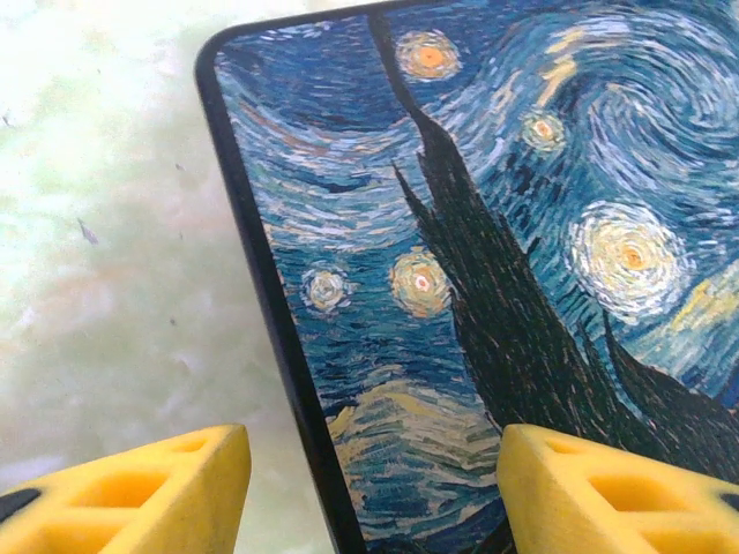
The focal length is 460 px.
Looking at point (x=184, y=58) and point (x=184, y=424), what sits nearer the lens is point (x=184, y=424).
Looking at point (x=520, y=469) and point (x=191, y=95), what sits nearer the lens is point (x=520, y=469).
From where the picture was taken, point (x=91, y=166) is about 187 millimeters away.
The straight-line distance between point (x=191, y=95) and point (x=12, y=388) is 137 millimeters.
The z-distance from the camera to point (x=12, y=388) is 159 millimeters.
Along the camera's viewing axis, point (x=226, y=308) is 177 millimeters out.
